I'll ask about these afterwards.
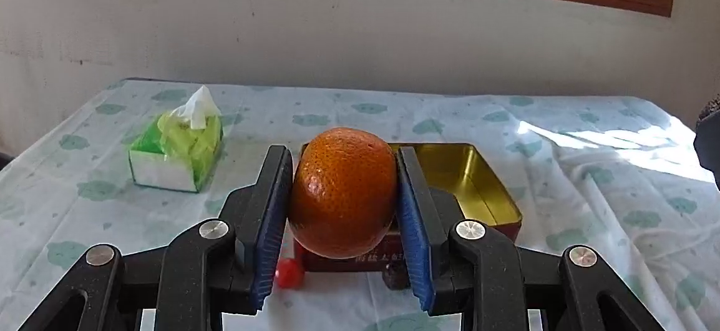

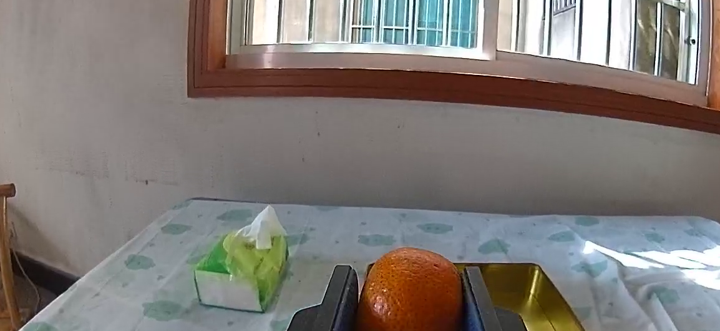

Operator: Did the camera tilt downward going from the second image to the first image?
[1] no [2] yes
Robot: 2
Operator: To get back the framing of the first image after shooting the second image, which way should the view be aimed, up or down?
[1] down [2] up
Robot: 1
